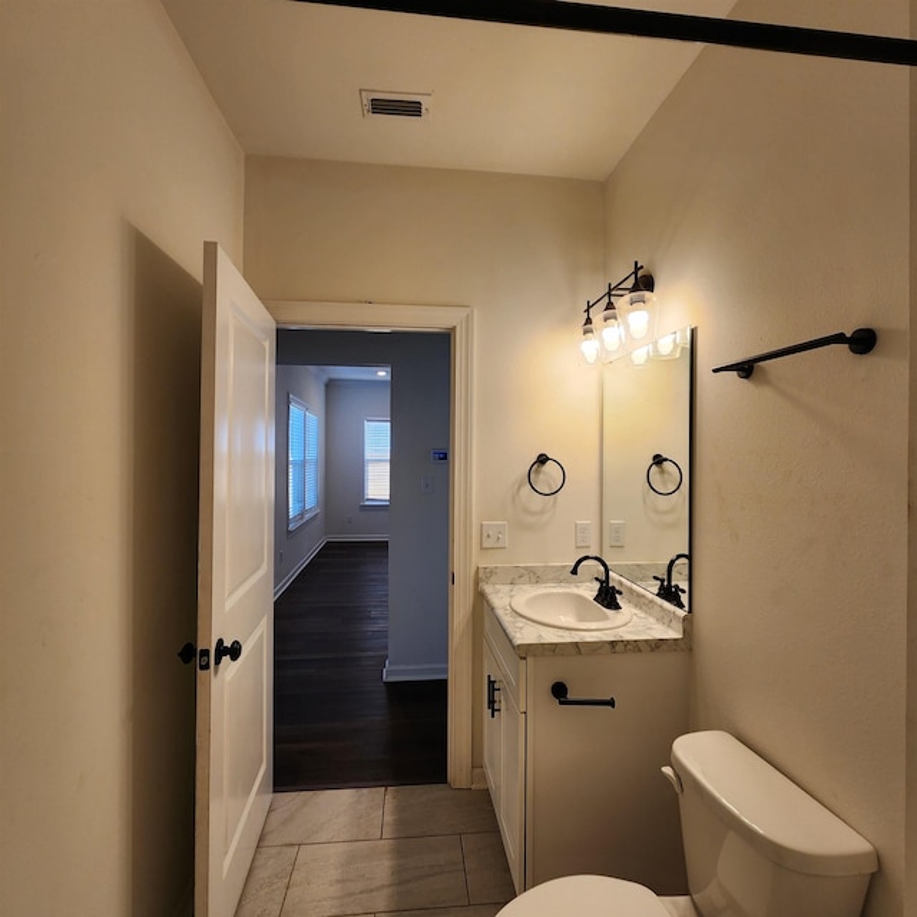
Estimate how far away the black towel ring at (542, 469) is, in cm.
219.7
